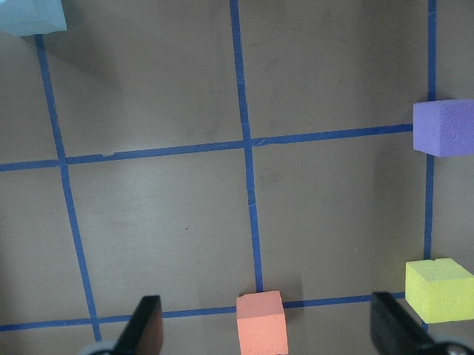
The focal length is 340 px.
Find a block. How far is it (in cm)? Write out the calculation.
Pixel: (438, 285)
Edges: (439, 259), (439, 322)
Size in pixels = 322 − 259 = 63 px
Real size ≈ 8.3 cm
Distance = focal length × real size / size in pixels = 340 × 8.3 / 63 = 44.8 cm
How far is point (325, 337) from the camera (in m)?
0.508
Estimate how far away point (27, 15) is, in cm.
35.9
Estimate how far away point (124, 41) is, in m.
0.421
